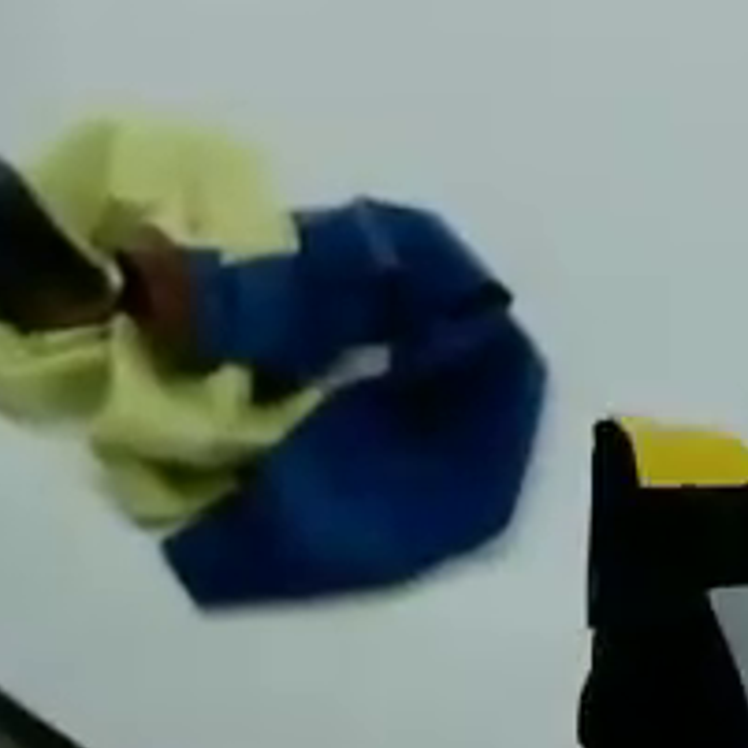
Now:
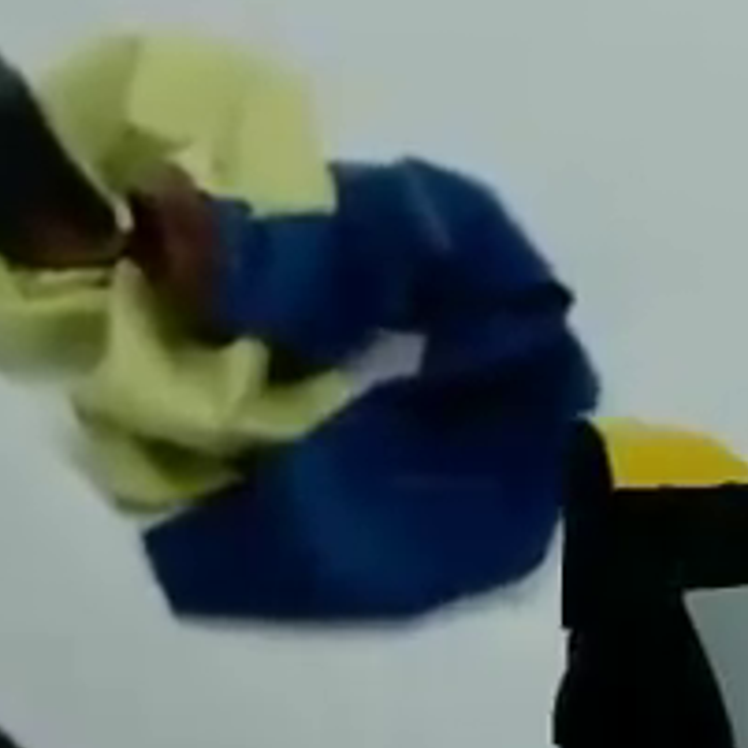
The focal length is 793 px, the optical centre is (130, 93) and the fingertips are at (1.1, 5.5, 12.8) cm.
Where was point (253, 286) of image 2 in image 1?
[230, 320]
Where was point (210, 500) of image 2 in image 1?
[215, 508]
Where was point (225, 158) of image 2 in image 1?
[195, 215]
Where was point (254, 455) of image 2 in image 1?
[250, 465]
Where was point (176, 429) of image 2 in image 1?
[178, 449]
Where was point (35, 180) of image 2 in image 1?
[33, 255]
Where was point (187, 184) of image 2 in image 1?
[164, 240]
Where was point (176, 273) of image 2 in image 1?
[161, 317]
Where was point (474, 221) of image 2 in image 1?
[420, 243]
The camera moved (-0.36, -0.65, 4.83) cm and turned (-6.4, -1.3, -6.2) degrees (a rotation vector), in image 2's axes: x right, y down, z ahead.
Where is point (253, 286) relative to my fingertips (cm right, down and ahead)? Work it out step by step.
Match in image 1: (230, 320)
Lens distortion: too large to triangulate
Depth ≈ 25.7 cm
Right of the camera ≈ 4.1 cm
Down from the camera ≈ 6.5 cm
Offset = (right, down, depth) − fingertips = (4.1, 6.5, 25.7) − (1.1, 5.5, 12.8) = (3.0, 1.0, 12.9) cm
Between the fingers? no
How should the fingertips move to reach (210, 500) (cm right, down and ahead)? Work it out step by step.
Match in image 1: (215, 508)
Lens distortion: too large to triangulate
Depth ≈ 24.6 cm
Right of the camera ≈ 2.7 cm
Down from the camera ≈ 14.0 cm
Offset = (right, down, depth) − fingertips = (2.7, 14.0, 24.6) − (1.1, 5.5, 12.8) = (1.6, 8.5, 11.8) cm
Between the fingers? no
